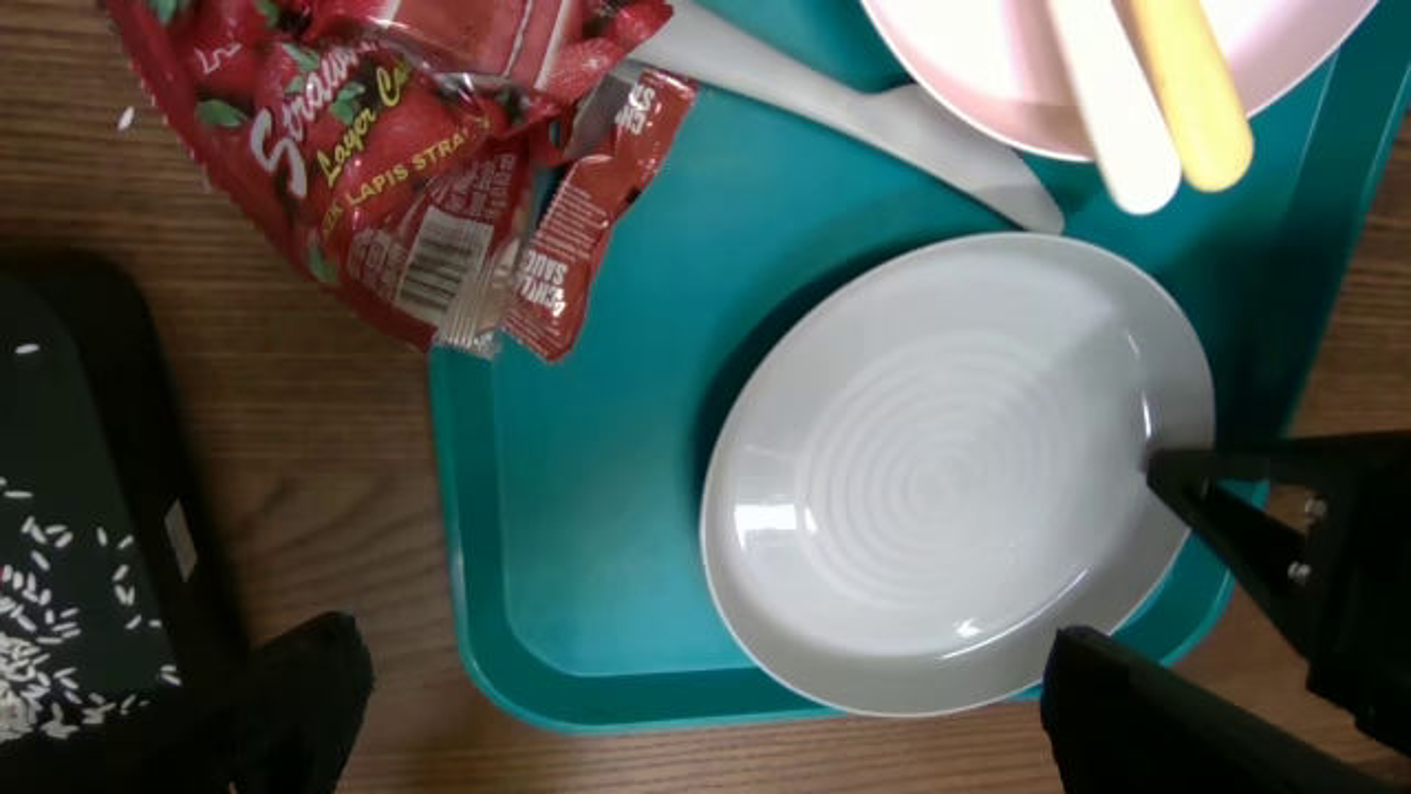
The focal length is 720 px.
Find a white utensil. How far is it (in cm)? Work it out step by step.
Location: (1138, 162)
Edge pixels: (1080, 113), (1149, 90)
Apparent size = √((1149 - 1080)² + (113 - 90)²) = 73 px
Actual size ≈ 2.0 cm
Distance = focal length × actual size / apparent size = 720 × 2.0 / 73 = 19.7 cm
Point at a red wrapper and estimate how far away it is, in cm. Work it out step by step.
Location: (609, 177)
Edge pixels: (527, 344), (660, 73)
Apparent size = √((660 - 527)² + (344 - 73)²) = 302 px
Actual size ≈ 8.4 cm
Distance = focal length × actual size / apparent size = 720 × 8.4 / 302 = 20.0 cm
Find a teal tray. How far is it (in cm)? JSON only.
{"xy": [777, 210], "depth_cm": 22.2}
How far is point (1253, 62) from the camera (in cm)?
21.3
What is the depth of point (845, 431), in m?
0.25
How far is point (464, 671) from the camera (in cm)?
26.9
